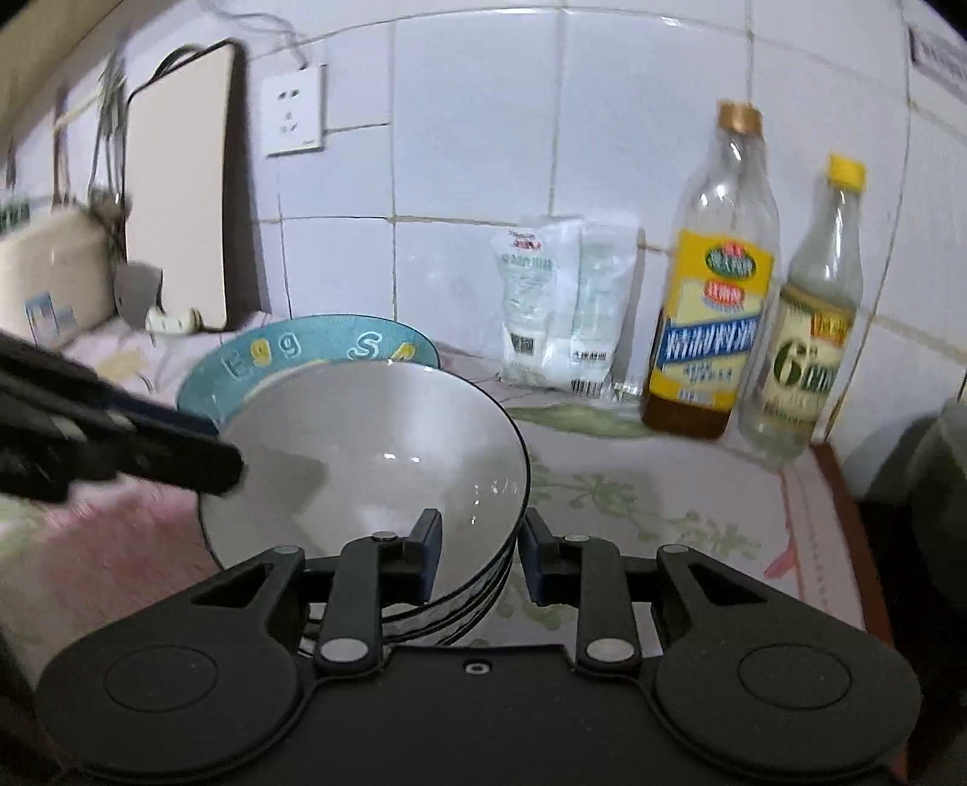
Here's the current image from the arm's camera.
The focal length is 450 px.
Q: To tow the wall socket farther from the white plastic packet at (565, 274), which way should the robot drag it, left or right?
Options: left | right
A: left
Q: From the camera's view, would pushing the white plastic packet at (565, 274) on its right side make it slide toward the wall socket?
Options: no | yes
A: yes
Q: If this image loads line by line from the bottom up, which of the white plastic packet at (565, 274) or the wall socket appears on screen first?
Options: the wall socket | the white plastic packet
A: the white plastic packet
